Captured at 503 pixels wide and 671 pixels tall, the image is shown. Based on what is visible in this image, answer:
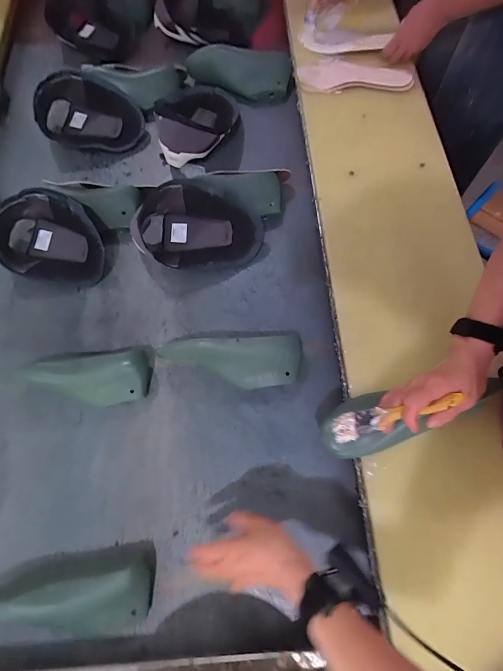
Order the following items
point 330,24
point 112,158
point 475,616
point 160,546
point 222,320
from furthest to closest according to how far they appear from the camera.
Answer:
point 330,24 → point 112,158 → point 222,320 → point 160,546 → point 475,616

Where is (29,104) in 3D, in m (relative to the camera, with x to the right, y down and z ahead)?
(-0.548, -0.566, 0.886)

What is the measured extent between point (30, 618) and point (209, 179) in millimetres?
750

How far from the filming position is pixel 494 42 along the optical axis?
2.234 feet

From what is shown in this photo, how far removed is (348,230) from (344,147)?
179mm

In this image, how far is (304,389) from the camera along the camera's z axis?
0.588m

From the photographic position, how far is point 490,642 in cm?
38.4

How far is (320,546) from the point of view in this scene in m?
0.490

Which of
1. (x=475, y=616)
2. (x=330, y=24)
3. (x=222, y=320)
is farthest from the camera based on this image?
(x=330, y=24)

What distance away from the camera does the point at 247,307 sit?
64.8cm

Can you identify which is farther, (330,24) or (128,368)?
(330,24)

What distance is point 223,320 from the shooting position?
2.099 feet

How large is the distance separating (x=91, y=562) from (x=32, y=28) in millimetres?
1336

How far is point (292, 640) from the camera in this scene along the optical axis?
1.392 ft

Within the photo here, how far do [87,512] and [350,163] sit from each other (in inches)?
31.49

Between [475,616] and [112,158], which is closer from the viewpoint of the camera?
[475,616]

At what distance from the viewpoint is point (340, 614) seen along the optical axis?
0.295m

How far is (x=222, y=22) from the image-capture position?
93.7 centimetres

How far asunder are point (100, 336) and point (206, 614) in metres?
0.493

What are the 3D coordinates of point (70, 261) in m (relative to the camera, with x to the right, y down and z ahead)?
(-0.359, -0.144, 0.694)

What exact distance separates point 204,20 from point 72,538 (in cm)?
120.4

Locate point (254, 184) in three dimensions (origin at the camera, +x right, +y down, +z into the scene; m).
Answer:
(0.009, -0.297, 0.685)

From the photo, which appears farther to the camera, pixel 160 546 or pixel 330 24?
pixel 330 24
